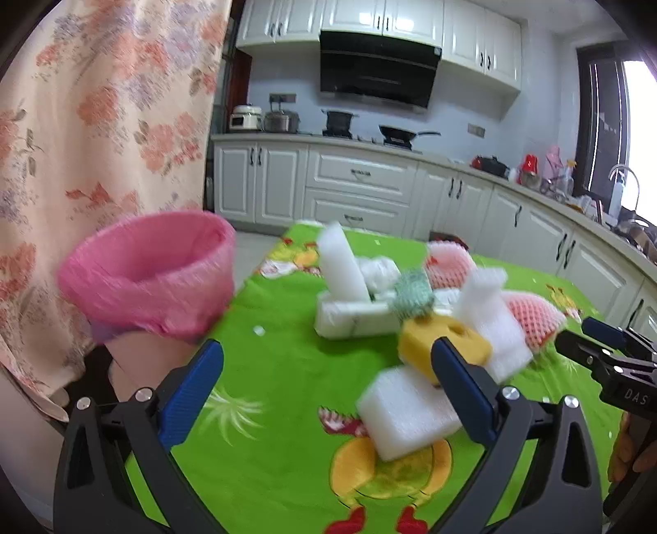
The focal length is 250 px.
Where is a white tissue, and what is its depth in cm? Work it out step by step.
Pixel: (338, 265)
Opposite edges: (323, 230), (354, 301)
Size in pixels = √((354 − 323)² + (301 − 230)²) = 77 px
True size ≈ 8.1 cm
Depth = focal length × true size ÷ size in pixels = 250 × 8.1 ÷ 77 = 26.3 cm
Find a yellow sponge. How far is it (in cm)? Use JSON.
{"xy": [418, 334], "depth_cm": 17.0}
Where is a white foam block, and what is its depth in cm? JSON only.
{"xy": [405, 414], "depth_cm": 14.2}
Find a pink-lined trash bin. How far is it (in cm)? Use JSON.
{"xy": [135, 308], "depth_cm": 16.8}
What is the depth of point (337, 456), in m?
0.154
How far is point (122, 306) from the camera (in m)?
0.160
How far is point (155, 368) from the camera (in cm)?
22.0
